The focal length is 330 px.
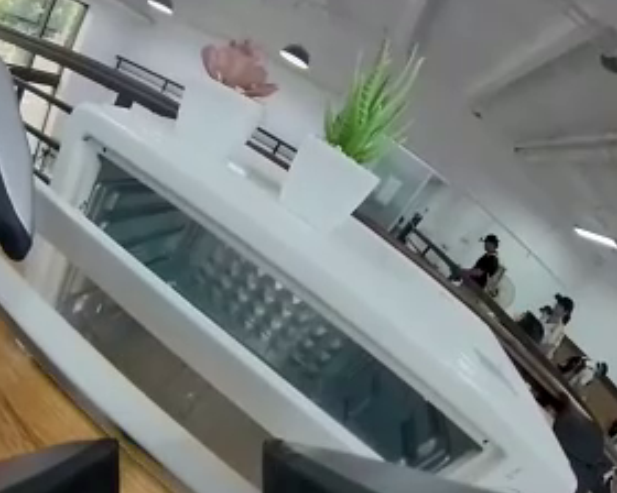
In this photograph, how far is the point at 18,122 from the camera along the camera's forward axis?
99mm

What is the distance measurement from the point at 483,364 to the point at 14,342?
17.06 inches

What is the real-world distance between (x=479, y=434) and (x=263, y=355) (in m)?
0.33

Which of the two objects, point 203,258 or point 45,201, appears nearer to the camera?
point 45,201

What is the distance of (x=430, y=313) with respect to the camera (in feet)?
0.79

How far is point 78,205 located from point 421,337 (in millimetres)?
239

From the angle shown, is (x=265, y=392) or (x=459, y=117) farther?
(x=459, y=117)

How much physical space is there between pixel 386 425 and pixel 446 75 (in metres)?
5.48

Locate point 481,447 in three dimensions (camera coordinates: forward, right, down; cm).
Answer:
(18.6, 11.4, 11.7)

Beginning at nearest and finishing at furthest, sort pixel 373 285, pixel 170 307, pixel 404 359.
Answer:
pixel 170 307
pixel 404 359
pixel 373 285

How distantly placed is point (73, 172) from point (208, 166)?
95mm

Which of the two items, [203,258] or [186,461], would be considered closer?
[186,461]

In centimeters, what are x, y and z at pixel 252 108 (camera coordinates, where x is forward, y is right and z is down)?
(21.1, -3.3, -9.0)

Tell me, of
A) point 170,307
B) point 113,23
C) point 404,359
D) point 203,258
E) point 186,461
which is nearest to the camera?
point 186,461

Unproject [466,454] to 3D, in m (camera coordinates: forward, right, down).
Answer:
(0.193, 0.108, 0.126)

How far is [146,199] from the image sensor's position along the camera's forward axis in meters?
0.28

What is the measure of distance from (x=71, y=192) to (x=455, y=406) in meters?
0.28

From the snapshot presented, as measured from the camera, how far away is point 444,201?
5.81 m

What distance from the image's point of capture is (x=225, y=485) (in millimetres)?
88

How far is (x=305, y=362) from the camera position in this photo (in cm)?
46.5

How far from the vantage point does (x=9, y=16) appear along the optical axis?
355.8cm

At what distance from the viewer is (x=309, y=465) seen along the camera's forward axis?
75 mm

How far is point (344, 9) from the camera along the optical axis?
4.43m
